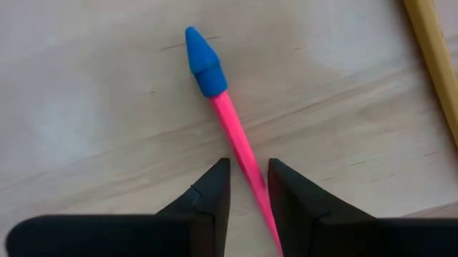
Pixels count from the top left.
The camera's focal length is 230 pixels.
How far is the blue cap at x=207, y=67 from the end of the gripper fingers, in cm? approx 5.6 centimetres
